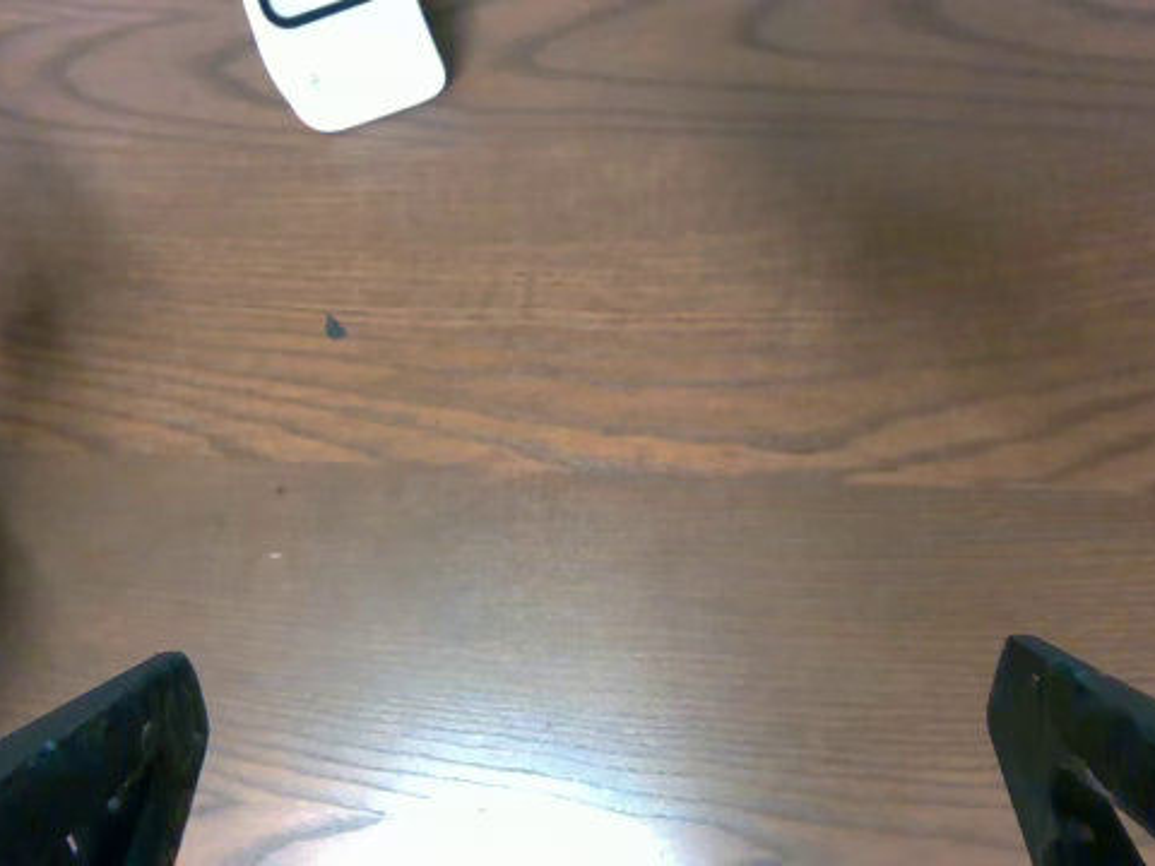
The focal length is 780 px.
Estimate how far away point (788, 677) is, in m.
0.379
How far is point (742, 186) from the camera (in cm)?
42.5
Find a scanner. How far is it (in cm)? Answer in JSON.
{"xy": [342, 56], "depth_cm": 41.2}
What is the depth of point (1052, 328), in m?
0.390
